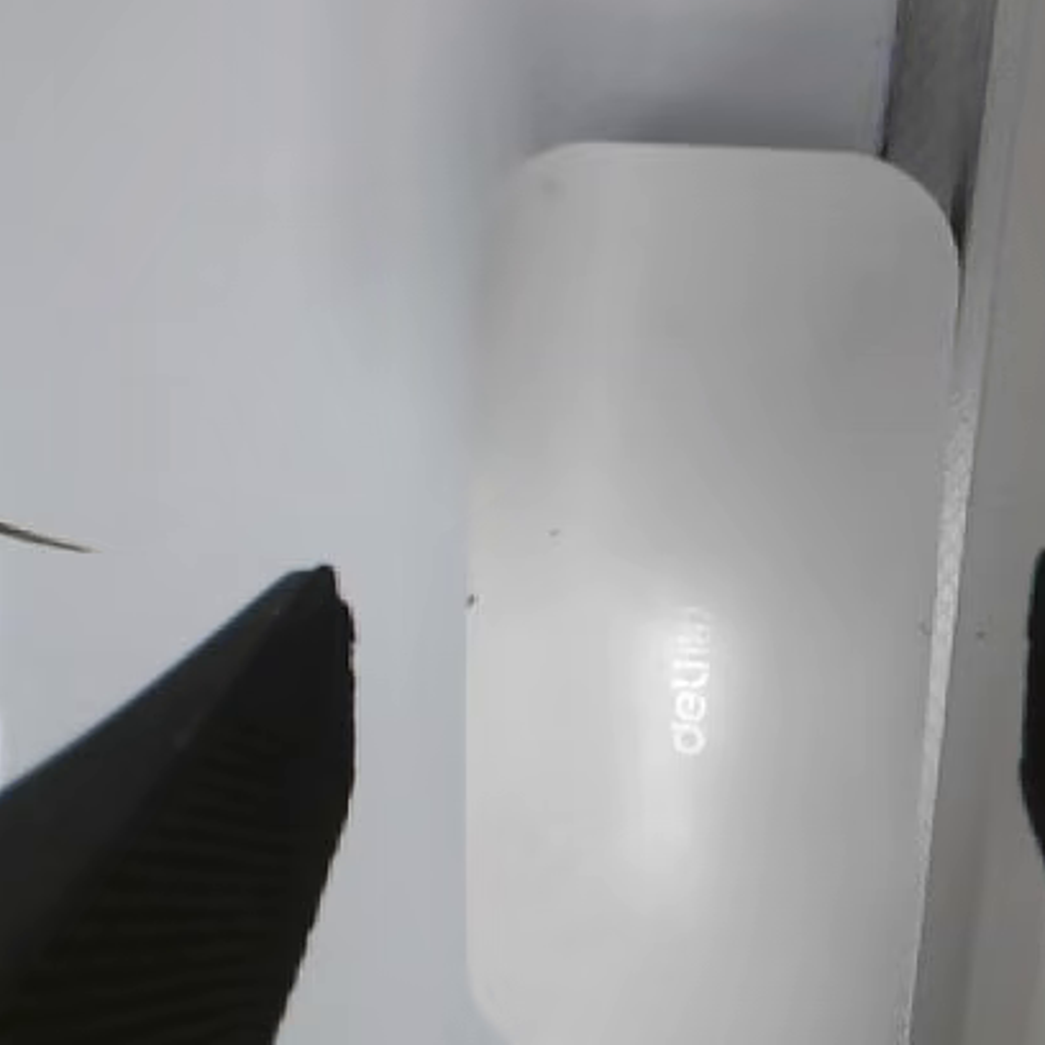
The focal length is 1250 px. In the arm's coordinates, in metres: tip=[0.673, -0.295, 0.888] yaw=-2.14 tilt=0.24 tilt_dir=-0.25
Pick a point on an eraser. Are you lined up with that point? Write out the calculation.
Eraser: pixel (703, 329)
Spot straight below the gripper: (705, 484)
Error right in the image ≈ 0.000 m
Error up in the image ≈ 0.022 m
Image right, in the arm's axes = (cos(yaw), sin(yaw)) = (cos(-2.14), sin(-2.14)) = (-0.539, -0.842)
Image up, in the arm's axes = (-sin(yaw), cos(yaw)) = (0.842, -0.539)
Move = error right × image right + error up × image up = 0.000 × (-0.539, -0.842) + 0.022 × (0.842, -0.539) = (0.019, -0.012) m
Target = tip + move = (0.673, -0.295) + (0.019, -0.012) = (0.692, -0.307) m
Length of the move = √(0.019² + (-0.012)²) = 0.022 m
Lined up (within 0.02 m)? 0.022 ≥ 0.02, so no
